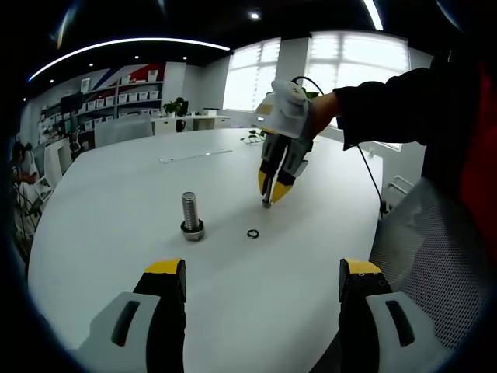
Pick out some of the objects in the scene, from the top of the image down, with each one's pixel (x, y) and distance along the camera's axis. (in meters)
- white storage box: [152, 74], 3.433 m
- white storage box: [154, 95], 3.837 m
- white storage box: [133, 97], 3.330 m
- green potted plant: [171, 108], 2.657 m
- small black ring: [251, 233], 0.246 m

